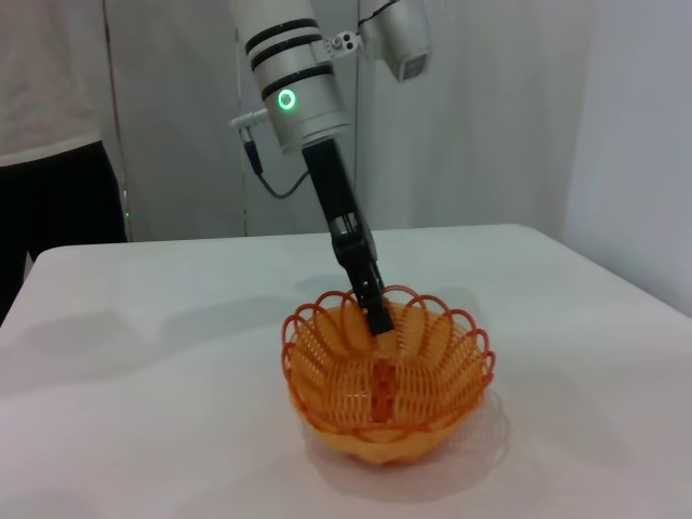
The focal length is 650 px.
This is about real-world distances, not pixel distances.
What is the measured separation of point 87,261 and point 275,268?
19.3 cm

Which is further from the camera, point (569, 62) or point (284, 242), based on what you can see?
point (569, 62)

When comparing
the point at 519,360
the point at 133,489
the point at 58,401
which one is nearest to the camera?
the point at 133,489

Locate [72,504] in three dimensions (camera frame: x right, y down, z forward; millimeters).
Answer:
(-150, 130, 354)

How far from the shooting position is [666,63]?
655mm

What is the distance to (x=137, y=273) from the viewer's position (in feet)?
2.158

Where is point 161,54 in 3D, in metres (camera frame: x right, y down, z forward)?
(-0.508, -0.549, 1.750)

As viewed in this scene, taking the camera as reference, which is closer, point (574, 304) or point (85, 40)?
point (574, 304)

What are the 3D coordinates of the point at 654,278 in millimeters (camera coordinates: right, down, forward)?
(312, 17, 684)

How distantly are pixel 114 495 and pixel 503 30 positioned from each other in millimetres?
1020

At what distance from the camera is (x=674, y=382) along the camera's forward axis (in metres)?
0.502

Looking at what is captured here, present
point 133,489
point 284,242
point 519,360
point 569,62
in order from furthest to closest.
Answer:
point 569,62 → point 284,242 → point 519,360 → point 133,489

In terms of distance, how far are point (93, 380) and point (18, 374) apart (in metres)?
0.054

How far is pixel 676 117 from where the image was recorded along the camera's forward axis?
2.119 ft

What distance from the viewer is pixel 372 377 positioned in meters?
0.451

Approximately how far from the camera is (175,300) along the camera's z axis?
0.604 metres

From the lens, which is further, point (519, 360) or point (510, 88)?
point (510, 88)

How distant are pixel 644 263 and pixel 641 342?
0.166 metres

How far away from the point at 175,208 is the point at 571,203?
134.8cm

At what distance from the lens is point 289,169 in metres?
1.974

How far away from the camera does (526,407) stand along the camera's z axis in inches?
18.16

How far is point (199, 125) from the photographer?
6.058 feet

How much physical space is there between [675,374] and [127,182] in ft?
5.371
